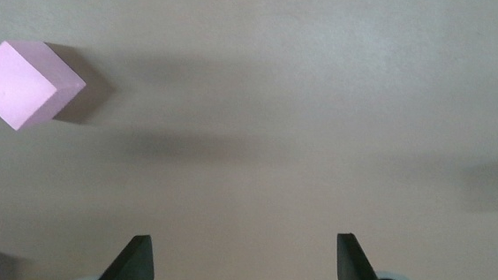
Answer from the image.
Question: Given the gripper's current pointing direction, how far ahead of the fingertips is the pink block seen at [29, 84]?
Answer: Roughly 6 inches ahead of the tips.

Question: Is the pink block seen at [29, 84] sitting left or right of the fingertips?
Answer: From what I can see, left.

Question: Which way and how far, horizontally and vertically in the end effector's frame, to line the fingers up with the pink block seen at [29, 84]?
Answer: Shift 8 inches to the left and 3 inches up.

